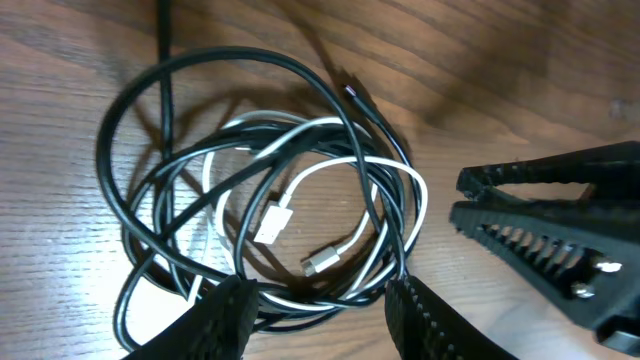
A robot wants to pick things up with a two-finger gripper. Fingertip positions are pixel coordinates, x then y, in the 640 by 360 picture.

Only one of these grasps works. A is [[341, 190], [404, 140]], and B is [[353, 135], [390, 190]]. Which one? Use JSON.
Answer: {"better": "A", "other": "too_narrow"}

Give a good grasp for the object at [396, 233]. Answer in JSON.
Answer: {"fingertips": [[341, 187], [394, 140]]}

